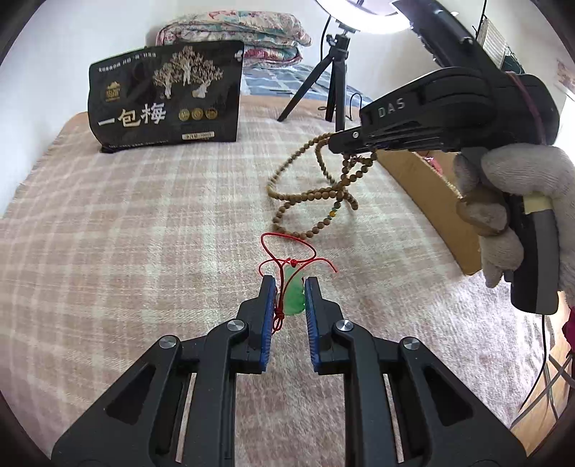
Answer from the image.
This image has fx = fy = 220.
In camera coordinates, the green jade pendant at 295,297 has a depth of 11 cm.
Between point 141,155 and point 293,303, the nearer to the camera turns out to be point 293,303.
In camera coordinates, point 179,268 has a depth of 16 cm.
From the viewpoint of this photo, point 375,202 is 26 cm away.
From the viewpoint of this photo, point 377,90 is 153 cm away.
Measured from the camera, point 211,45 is 20 cm away.
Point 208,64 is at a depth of 21 cm.
